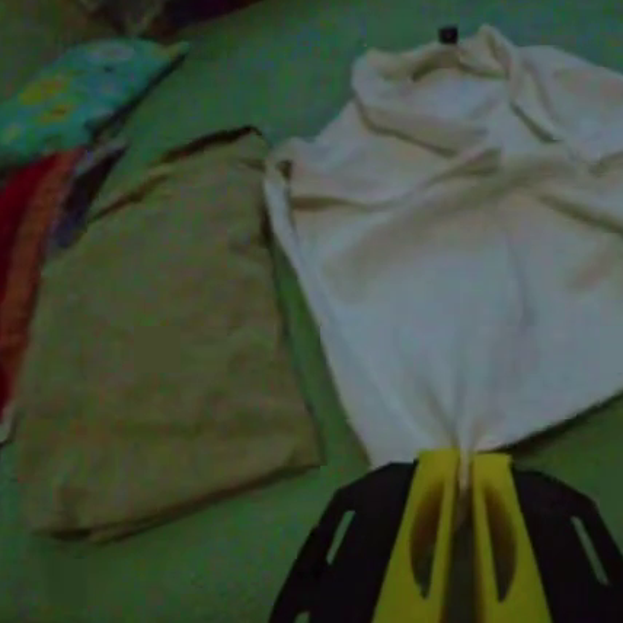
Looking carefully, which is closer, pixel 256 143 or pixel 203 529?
pixel 203 529

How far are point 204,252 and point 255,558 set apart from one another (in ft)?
1.391

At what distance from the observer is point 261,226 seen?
0.639m

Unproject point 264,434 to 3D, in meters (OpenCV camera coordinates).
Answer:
(-0.060, 0.140, 0.487)

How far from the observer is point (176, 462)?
0.497m

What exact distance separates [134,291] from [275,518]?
39.7 cm

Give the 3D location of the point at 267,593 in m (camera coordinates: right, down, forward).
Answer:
(-0.074, 0.310, 0.409)

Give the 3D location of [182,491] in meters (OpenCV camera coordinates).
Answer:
(-0.170, 0.201, 0.481)

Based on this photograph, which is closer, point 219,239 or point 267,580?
point 267,580

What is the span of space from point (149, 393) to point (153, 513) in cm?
15.1

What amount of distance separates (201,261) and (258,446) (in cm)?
28.7

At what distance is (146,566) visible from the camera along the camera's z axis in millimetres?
481

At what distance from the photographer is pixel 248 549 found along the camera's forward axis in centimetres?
43.9

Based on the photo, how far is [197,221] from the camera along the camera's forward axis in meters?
0.672

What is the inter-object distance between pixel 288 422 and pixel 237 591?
21.4cm

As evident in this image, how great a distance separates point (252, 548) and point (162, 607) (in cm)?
17.7

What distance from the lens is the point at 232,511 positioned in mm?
470

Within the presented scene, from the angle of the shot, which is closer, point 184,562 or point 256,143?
point 184,562

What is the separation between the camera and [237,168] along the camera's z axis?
715 millimetres

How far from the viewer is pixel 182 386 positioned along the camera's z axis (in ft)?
1.756

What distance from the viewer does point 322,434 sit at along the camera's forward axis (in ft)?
1.558
